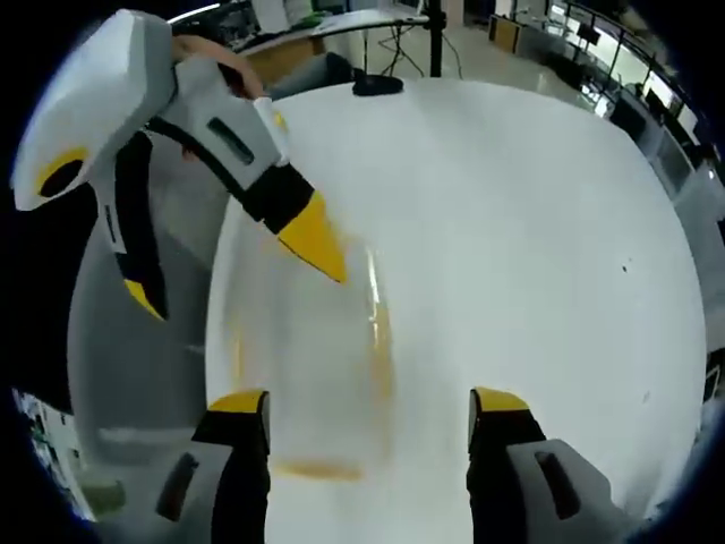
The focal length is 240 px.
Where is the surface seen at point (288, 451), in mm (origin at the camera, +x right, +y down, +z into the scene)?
(-80, 178, 190)

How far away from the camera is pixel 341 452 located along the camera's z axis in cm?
18.7

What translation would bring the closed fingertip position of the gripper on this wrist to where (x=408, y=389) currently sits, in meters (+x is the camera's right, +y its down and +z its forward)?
(0.027, 0.047, 0.075)

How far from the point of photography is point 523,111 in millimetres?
333

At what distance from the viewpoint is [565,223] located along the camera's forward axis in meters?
0.238

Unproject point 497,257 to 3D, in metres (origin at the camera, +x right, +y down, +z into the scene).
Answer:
(0.144, -0.023, 0.234)

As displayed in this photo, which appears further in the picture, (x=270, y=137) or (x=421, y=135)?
(x=421, y=135)

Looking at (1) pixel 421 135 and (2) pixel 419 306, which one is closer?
(2) pixel 419 306

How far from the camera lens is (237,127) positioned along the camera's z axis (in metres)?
0.069

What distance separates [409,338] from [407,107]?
0.388 metres

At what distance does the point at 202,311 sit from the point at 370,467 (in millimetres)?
283

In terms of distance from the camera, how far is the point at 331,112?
362 millimetres

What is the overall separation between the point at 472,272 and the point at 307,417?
223 mm

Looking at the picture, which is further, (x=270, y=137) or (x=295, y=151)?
(x=295, y=151)

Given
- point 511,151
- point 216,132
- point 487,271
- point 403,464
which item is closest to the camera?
point 216,132

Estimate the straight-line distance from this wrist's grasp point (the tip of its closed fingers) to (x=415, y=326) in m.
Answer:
0.101

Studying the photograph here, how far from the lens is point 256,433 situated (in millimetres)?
63

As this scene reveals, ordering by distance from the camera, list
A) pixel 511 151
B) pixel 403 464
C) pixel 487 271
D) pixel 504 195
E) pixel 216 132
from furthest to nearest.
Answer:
pixel 511 151
pixel 504 195
pixel 487 271
pixel 403 464
pixel 216 132

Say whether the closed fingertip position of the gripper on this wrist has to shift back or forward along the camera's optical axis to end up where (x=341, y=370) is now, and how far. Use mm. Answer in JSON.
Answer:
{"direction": "forward", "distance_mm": 88}

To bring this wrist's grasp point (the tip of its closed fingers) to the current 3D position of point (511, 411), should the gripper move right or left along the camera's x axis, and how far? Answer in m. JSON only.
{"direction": "right", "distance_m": 0.047}

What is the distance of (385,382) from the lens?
20.7cm

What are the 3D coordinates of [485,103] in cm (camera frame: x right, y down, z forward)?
(24.0, -35.3, 34.3)

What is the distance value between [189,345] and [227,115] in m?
0.289

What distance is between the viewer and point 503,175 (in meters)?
0.272

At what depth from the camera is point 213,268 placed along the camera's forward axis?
0.899 ft

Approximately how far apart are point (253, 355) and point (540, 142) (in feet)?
1.818

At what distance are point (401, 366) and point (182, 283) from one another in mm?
290
